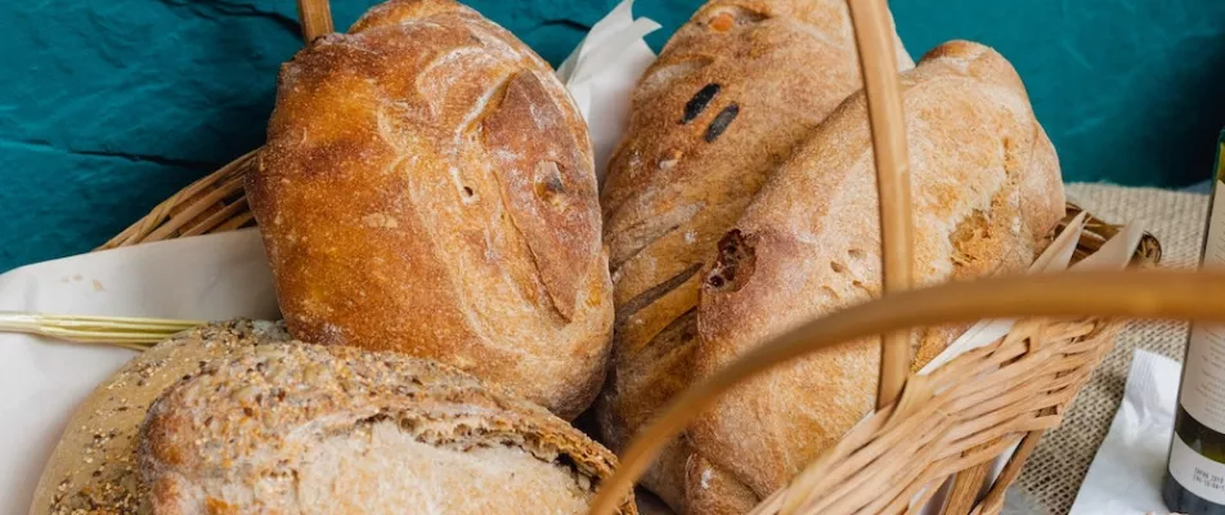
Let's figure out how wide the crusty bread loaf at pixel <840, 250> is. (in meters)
0.106 meters

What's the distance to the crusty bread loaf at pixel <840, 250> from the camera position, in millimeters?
641 millimeters

